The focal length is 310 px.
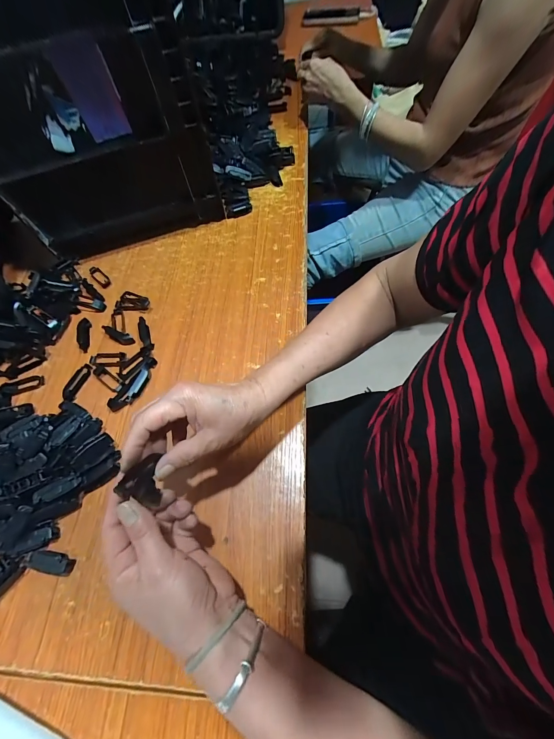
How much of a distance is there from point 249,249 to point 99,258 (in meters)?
0.268

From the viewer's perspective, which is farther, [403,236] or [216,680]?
[403,236]

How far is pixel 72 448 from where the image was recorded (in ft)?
1.229

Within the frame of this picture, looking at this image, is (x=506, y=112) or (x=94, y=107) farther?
(x=506, y=112)

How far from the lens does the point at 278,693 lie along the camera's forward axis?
211 millimetres

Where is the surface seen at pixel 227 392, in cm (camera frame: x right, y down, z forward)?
(-4.7, 2.1, 28.7)

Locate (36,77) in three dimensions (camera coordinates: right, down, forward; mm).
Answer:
(-275, -333, 351)

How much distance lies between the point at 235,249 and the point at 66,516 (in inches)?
17.73

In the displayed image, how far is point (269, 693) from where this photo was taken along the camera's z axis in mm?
210

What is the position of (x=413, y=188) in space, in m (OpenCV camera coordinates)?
(0.299, -0.395, 0.668)

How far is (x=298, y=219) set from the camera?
1.789 ft

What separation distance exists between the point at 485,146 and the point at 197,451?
77.1cm

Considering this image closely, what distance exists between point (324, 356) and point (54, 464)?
333 millimetres

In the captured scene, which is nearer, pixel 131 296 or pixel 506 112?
pixel 131 296

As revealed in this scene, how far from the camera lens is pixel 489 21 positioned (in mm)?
443

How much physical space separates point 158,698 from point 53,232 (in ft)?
2.019

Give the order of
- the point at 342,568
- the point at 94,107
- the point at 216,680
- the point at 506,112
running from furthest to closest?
the point at 342,568
the point at 506,112
the point at 94,107
the point at 216,680

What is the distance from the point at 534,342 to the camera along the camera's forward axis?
196 millimetres

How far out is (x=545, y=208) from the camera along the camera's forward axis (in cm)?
18.4

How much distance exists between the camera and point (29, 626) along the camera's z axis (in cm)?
31.3

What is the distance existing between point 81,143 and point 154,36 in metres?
0.159

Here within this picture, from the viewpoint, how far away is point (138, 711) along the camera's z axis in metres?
0.275

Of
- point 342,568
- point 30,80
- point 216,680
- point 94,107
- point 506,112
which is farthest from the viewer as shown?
point 342,568
